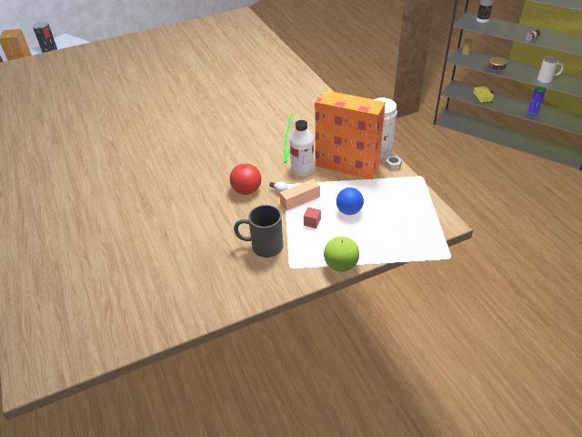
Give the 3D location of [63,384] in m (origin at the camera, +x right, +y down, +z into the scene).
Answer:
(-0.430, 0.313, 1.008)

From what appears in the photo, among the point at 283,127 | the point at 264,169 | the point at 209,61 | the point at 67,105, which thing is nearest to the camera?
the point at 264,169

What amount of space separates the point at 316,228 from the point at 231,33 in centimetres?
109.4

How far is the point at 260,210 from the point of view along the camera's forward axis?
1.211 metres

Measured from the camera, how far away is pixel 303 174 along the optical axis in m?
1.416

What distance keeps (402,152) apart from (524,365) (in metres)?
1.295

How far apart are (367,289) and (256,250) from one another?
3.612 ft

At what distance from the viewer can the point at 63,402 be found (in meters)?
1.902

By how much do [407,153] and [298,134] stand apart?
163.3 cm

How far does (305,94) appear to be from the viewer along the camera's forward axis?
171.1 cm

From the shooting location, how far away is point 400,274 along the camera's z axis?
7.446ft

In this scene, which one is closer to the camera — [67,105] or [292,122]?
[292,122]

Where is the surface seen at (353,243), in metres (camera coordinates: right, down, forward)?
(0.133, 0.054, 1.152)

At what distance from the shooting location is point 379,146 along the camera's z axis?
1.372 m

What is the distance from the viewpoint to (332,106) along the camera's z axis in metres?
1.298

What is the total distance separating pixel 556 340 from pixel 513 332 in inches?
6.06

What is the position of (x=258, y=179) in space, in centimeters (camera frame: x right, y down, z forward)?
(-8.1, -9.7, 134.3)

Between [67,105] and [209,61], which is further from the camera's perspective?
[209,61]

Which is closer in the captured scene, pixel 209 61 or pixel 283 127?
pixel 283 127

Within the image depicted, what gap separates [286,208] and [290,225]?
0.172ft

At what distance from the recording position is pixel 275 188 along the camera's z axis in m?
1.360

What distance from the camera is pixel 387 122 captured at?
137.1 centimetres

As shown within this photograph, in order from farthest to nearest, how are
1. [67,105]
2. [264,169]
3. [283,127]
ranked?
[67,105]
[283,127]
[264,169]
